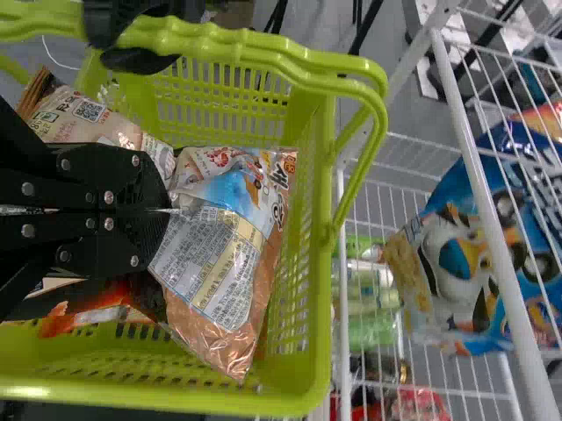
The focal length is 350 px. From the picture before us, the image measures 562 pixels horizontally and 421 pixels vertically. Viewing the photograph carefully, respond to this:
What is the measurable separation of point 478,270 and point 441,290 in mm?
53

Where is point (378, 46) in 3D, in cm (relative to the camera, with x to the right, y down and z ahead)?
(58.6, -102.2, 216.7)

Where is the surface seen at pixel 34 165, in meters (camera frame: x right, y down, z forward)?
(-0.077, -0.013, 0.105)

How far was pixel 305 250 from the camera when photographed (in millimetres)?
358

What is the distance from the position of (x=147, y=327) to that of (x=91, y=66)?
0.304 m

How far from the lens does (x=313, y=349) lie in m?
0.290

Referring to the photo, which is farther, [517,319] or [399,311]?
[399,311]

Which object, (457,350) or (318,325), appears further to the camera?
(457,350)

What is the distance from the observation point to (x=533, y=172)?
381 mm

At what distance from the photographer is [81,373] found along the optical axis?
27.0 cm

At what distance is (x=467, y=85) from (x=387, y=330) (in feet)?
6.425

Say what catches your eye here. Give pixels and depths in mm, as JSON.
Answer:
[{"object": "lime-green slatted plastic basket", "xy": [320, 263], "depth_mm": 316}]

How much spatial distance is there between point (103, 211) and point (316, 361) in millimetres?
216

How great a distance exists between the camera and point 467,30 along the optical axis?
2591 mm

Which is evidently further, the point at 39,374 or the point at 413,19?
the point at 413,19

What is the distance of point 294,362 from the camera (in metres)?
0.325

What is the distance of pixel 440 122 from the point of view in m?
1.964

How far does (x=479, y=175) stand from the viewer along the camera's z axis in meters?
0.271
